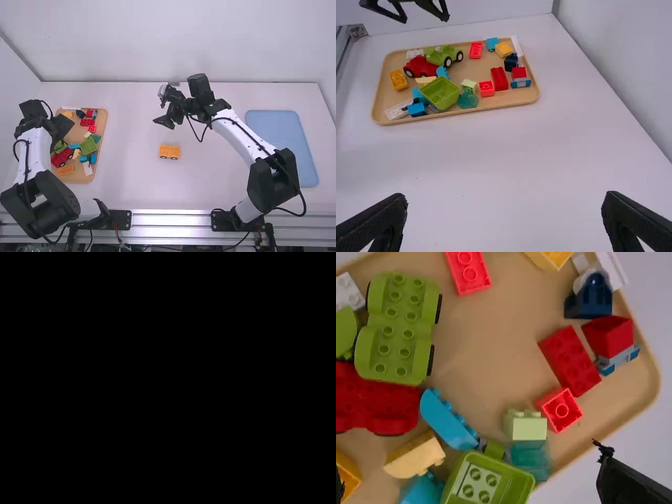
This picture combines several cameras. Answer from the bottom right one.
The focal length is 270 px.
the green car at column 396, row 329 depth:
213 mm
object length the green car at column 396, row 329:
93 mm
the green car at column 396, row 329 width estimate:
50 mm
